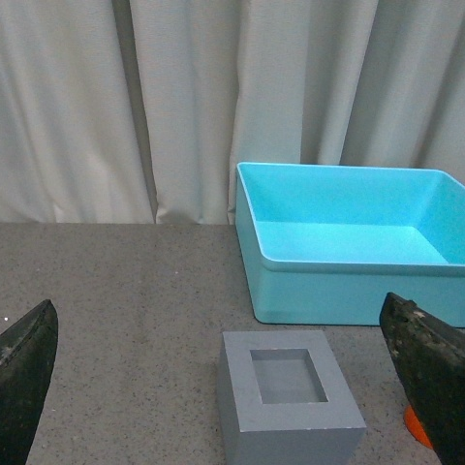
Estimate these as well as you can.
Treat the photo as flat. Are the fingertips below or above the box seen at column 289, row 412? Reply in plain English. The fingertips appear above the box seen at column 289, row 412 in the photo.
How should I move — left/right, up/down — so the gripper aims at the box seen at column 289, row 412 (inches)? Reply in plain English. Correction is 3 inches to the right and 7 inches down.
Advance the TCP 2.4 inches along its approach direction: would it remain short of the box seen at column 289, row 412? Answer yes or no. yes
